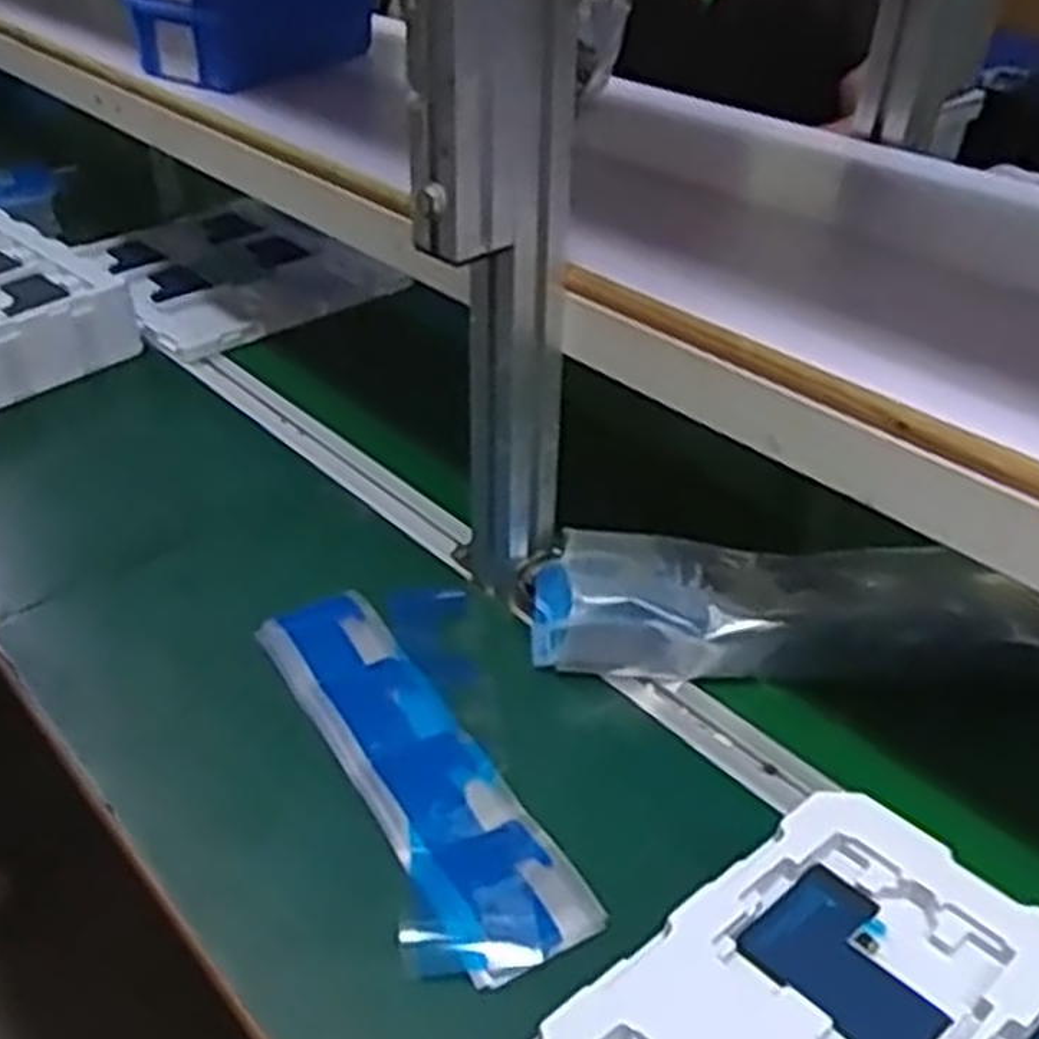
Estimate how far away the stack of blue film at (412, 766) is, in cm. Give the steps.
Edges: (344, 592), (518, 978)
Real size ≈ 24.7 cm
Size in pixels = √((518 - 344)² + (978 - 592)²) = 423 px
Focal length ≈ 1110 px
Distance from the camera = focal length · real size / size in pixels = 1110 · 24.7 / 423 = 64.8 cm
